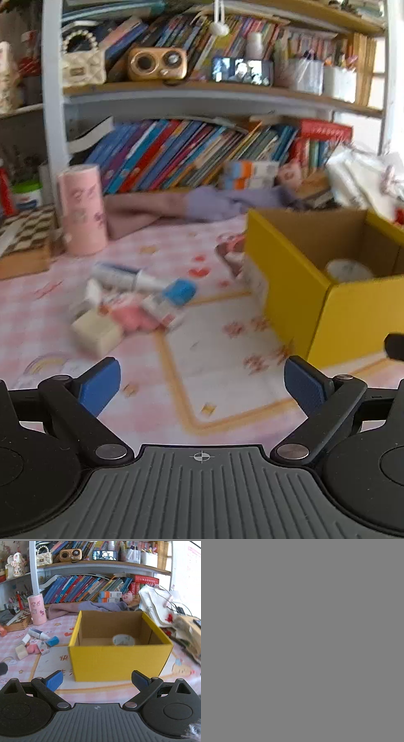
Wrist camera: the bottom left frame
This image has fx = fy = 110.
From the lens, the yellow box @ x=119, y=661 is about 9.9 inches away.
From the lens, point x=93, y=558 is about 22.8 inches away.
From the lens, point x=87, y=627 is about 17.1 inches away.
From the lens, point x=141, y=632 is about 17.0 inches away.
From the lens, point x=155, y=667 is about 10.8 inches away.
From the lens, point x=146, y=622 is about 14.7 inches away.
